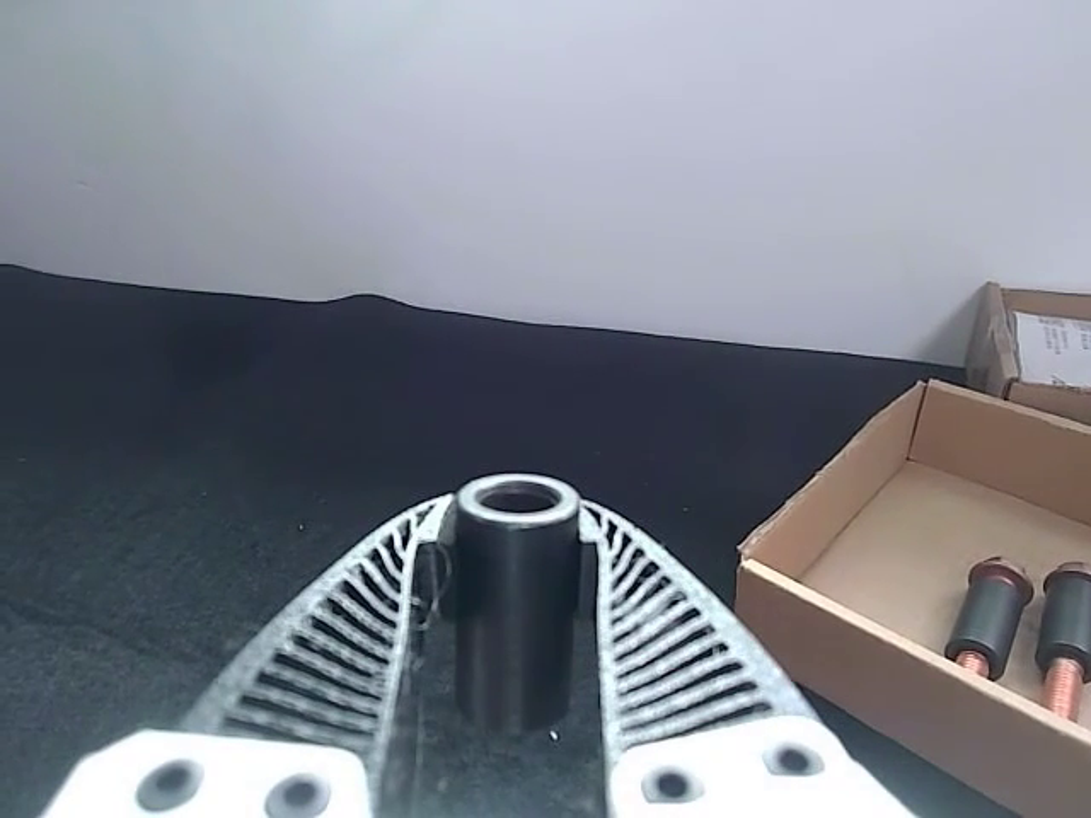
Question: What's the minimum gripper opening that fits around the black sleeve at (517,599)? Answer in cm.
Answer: Looks like 1.9 centimeters.

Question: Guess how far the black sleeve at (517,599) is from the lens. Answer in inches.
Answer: 4.7 inches.

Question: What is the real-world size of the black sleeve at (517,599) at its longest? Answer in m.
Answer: Estimated 0.042 meters.

